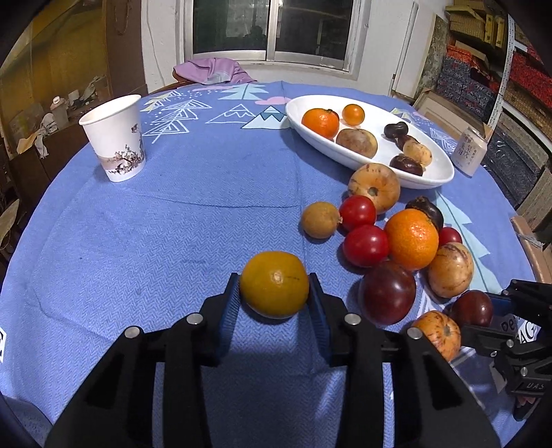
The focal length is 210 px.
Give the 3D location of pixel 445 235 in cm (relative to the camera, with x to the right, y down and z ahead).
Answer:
(15.3, 0.7, 14.3)

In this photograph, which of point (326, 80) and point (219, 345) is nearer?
point (219, 345)

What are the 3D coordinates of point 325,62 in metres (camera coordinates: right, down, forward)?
(0.359, -1.127, 1.094)

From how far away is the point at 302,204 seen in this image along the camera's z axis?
18.1 cm

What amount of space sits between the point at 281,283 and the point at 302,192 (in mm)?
113

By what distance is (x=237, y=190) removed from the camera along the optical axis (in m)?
0.188

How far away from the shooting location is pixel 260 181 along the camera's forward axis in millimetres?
198

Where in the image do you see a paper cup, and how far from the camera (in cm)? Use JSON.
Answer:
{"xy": [115, 138], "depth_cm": 15.3}

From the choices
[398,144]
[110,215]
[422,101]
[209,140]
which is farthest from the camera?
[422,101]

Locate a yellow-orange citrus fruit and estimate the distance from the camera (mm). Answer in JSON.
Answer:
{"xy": [274, 284], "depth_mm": 96}

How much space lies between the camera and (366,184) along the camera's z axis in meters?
0.162

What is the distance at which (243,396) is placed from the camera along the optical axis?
3.38 inches

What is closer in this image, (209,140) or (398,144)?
(209,140)

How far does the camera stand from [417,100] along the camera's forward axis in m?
1.078

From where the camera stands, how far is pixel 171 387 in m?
0.043

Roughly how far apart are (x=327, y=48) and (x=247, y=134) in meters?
1.394

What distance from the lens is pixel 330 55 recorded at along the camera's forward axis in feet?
3.492

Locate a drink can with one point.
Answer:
(470,150)

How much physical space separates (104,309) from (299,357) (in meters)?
0.131

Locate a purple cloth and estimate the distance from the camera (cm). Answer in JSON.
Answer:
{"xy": [212, 71], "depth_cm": 80.0}

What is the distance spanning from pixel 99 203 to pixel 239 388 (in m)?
0.210
